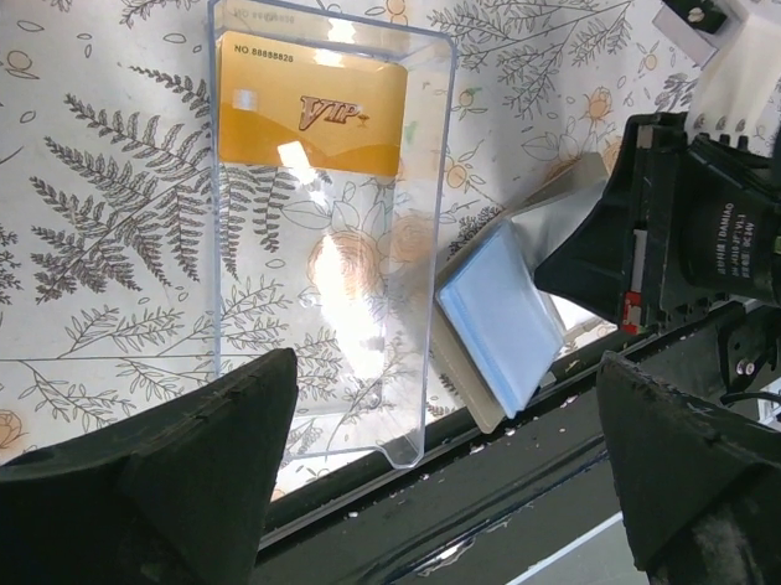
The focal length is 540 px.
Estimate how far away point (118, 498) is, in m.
0.070
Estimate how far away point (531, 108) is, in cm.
30.9
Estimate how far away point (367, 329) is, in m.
0.301
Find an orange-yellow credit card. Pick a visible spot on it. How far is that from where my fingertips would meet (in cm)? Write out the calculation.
Where the fingertips would meet: pixel (442, 360), depth: about 14.9 cm
Orange-yellow credit card: pixel (310, 108), depth: about 25.0 cm
Forward = object depth - fingertip depth = 25.0 - 14.9 = 10.1 cm
Right of the fingertips: about -6.4 cm
Down from the fingertips: about -10.6 cm
Distance = sqrt(forward^2 + right^2 + down^2) = sqrt(10.1^2 + (-6.4)^2 + (-10.6)^2) = 16.0 cm
